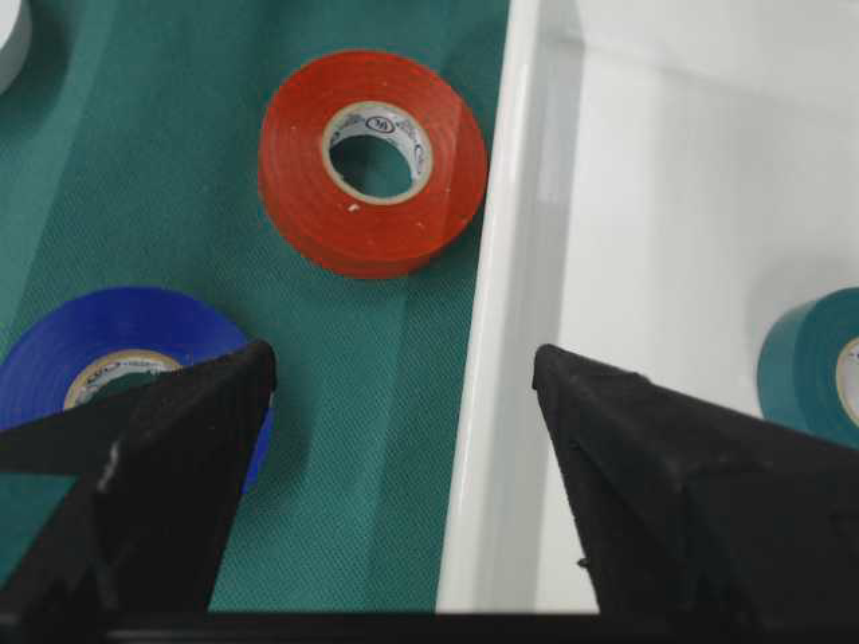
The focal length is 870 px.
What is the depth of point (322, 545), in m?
0.26
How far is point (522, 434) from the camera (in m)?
0.29
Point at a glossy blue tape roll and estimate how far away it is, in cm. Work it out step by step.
Location: (109, 334)
Endpoints: (91, 293), (120, 375)
Apparent size = √((120 − 91)² + (375 − 293)²) = 87 px
Real size ≈ 2.5 cm
Depth = focal length × real size / apparent size = 870 × 2.5 / 87 = 25.0 cm
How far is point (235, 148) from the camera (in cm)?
29.0
